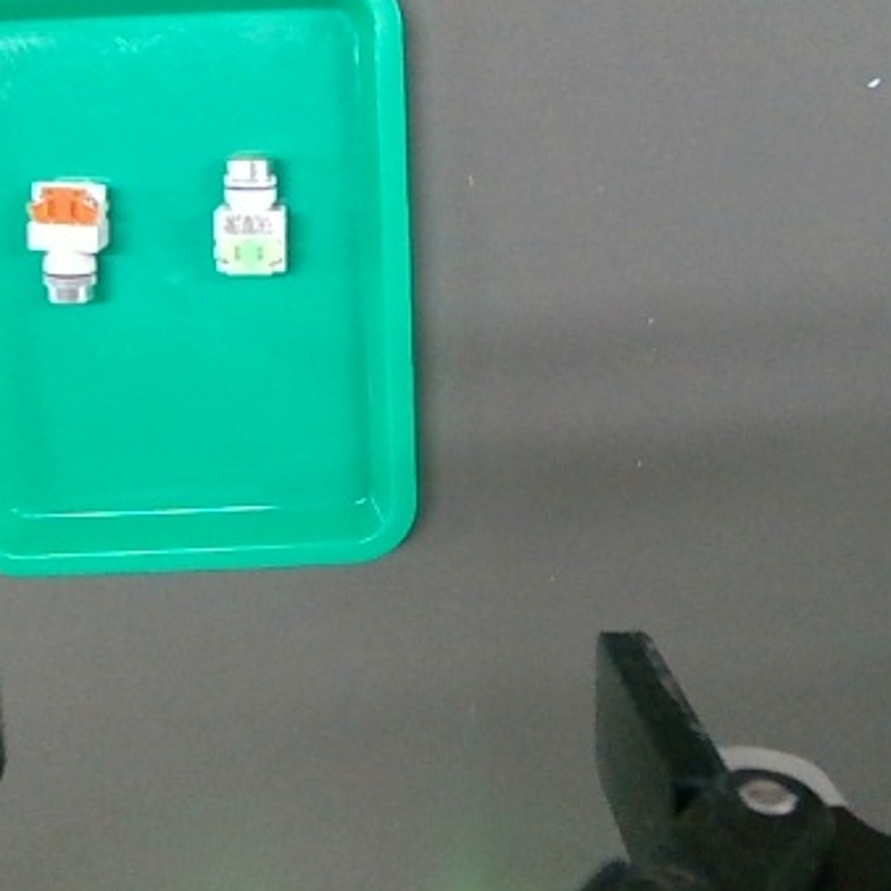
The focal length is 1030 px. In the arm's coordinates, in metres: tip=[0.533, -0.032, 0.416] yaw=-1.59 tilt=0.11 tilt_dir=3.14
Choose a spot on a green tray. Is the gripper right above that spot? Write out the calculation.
Green tray: pixel (177, 438)
Spot straight below the gripper: (346, 281)
Offset right in the image ≈ -0.100 m
Offset up in the image ≈ -0.092 m
Image right, in the arm's axes = (cos(yaw), sin(yaw)) = (cos(-1.59), sin(-1.59)) = (-0.019, -1.000)
Image up, in the arm's axes = (-sin(yaw), cos(yaw)) = (1.000, -0.019)
Move = offset right · image right + offset up · image up = -0.100 · (-0.019, -1.000) + (-0.092) · (1.000, -0.019) = (-0.090, 0.102) m
Target = tip + move = (0.533, -0.032) + (-0.090, 0.102) = (0.443, 0.070) m
Distance to move = √((-0.090)² + 0.102²) = 0.136 m
Lined up (within 0.02 m)? 0.136 ≥ 0.02, so no
